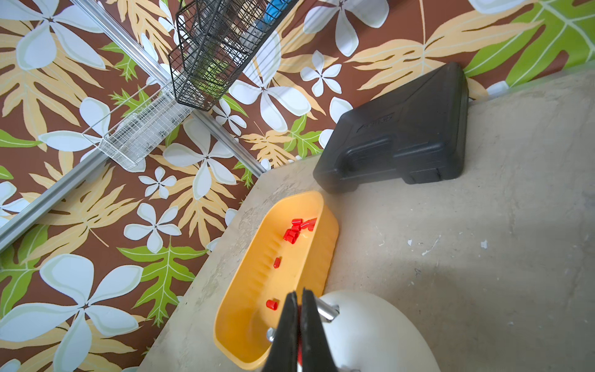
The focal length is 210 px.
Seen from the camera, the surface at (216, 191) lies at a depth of 79.0 cm.
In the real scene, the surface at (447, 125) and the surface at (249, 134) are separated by 62.0 cm, point to point.
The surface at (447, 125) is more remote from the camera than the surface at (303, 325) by 18.2 cm.
